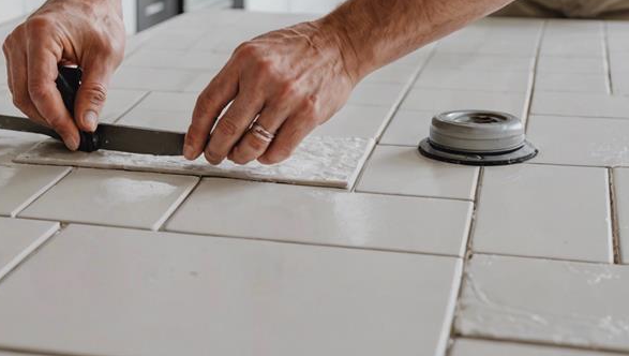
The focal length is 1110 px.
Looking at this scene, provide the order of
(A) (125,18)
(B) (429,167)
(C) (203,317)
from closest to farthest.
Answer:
1. (C) (203,317)
2. (B) (429,167)
3. (A) (125,18)

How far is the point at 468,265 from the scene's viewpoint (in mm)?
880

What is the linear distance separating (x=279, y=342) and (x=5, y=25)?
1421 millimetres

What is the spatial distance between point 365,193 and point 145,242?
0.78 ft

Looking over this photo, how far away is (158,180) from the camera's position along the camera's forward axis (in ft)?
3.55

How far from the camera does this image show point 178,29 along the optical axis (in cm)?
188

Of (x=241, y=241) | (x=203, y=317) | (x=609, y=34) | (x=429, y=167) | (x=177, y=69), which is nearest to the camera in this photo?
(x=203, y=317)

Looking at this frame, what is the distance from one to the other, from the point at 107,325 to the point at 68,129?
16.8 inches

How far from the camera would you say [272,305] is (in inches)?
31.2

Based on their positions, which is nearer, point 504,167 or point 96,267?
point 96,267

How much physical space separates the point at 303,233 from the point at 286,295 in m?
0.14

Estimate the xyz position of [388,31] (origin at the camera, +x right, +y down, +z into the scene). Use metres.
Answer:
(0.08, -0.15, 1.14)

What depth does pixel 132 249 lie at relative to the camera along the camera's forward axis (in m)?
0.89

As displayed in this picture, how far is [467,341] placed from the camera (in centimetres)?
75

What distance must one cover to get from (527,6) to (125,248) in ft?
5.27

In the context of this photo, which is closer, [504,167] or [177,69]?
[504,167]

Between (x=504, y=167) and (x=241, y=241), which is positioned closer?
(x=241, y=241)

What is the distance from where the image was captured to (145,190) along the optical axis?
3.44ft

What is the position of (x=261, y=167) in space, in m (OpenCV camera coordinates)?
(-0.05, -0.01, 1.12)

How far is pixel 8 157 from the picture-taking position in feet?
3.79

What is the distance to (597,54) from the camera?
1752 millimetres

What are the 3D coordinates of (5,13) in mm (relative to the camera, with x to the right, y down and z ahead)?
(-572, -305, 2041)

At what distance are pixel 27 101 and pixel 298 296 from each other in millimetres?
511
